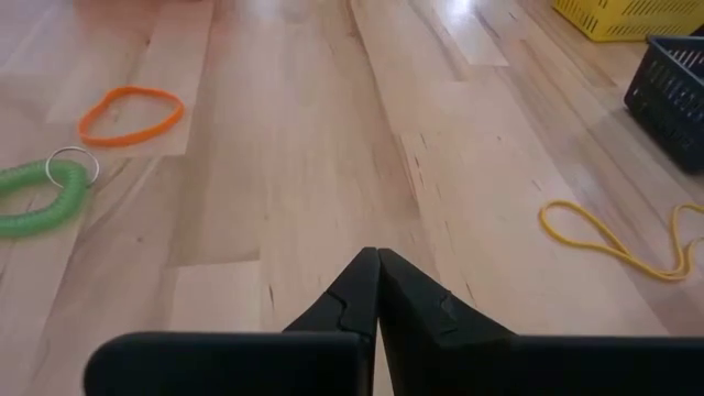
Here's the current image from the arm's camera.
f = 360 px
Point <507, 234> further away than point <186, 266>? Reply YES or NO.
YES
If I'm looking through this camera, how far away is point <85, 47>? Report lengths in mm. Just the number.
282
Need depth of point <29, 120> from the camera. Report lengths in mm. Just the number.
228
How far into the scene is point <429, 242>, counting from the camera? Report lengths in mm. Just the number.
202
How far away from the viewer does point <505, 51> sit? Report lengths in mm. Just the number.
349
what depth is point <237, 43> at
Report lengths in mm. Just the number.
308
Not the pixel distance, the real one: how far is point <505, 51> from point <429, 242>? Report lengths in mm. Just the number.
250
